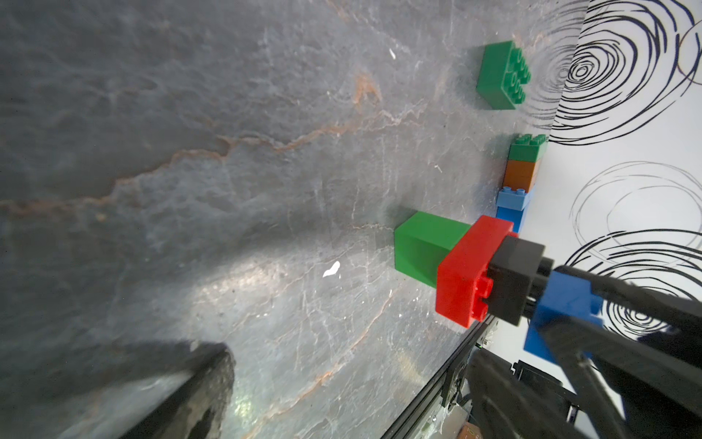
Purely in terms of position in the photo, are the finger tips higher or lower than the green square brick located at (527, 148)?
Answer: The finger tips are lower in the photo.
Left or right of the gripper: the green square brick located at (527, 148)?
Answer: The green square brick located at (527, 148)? right.
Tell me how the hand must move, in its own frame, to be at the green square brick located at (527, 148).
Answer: Shift 23.1cm to the right, 2.5cm up and 25.9cm forward.
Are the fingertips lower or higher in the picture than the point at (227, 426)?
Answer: The fingertips are higher in the picture.
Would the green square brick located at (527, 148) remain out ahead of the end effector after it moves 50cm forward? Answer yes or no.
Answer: No.
